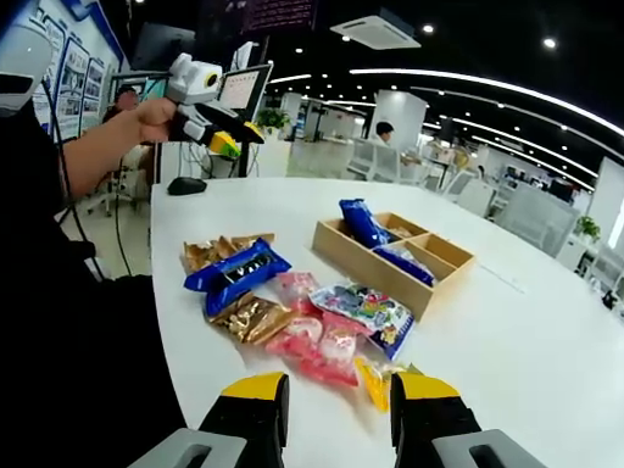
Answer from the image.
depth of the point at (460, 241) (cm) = 58.3
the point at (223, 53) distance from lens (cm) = 382.6
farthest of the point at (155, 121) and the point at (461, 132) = point at (461, 132)
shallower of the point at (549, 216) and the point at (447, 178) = point at (549, 216)
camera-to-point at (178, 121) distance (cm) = 33.2
